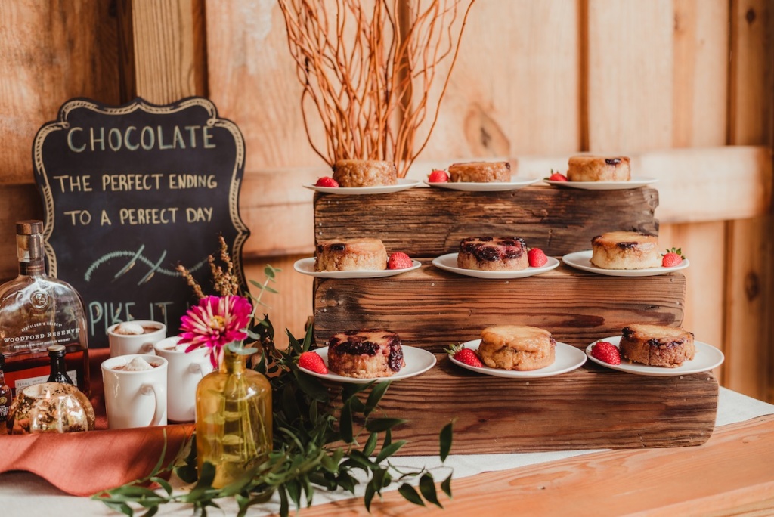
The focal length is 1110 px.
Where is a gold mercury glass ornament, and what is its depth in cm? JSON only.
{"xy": [51, 410], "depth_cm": 127.2}
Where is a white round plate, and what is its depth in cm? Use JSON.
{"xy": [688, 366], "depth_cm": 129.8}
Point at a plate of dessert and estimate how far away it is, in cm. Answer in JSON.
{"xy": [655, 352], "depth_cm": 129.0}
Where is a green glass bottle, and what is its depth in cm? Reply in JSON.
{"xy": [233, 419], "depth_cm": 118.4}
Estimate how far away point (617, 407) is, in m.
1.31
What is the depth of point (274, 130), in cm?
169.0
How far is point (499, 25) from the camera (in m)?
1.80
